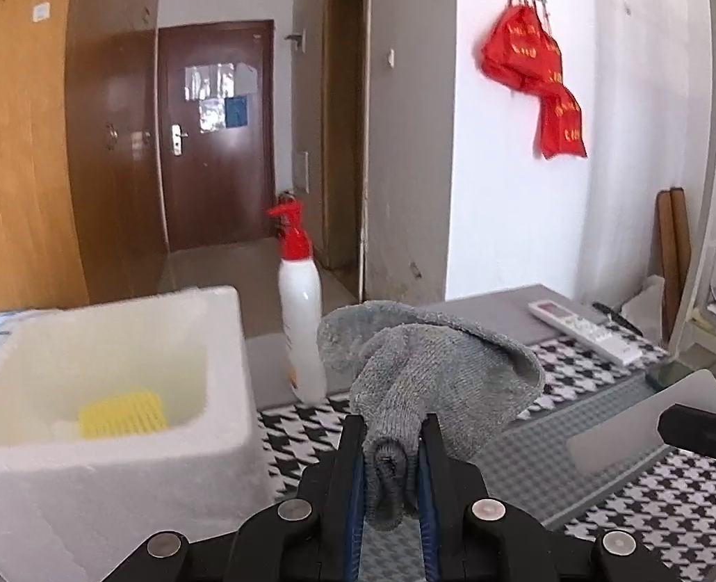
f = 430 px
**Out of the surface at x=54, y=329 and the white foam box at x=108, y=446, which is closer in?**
the white foam box at x=108, y=446

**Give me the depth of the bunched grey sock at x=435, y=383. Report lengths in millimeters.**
126 mm

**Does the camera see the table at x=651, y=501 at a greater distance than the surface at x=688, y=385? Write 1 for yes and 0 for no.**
1

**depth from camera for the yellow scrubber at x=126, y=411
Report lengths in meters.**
0.242 m

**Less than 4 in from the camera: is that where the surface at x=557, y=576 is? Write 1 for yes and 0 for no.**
1

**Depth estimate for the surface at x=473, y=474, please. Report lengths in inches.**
3.6 in

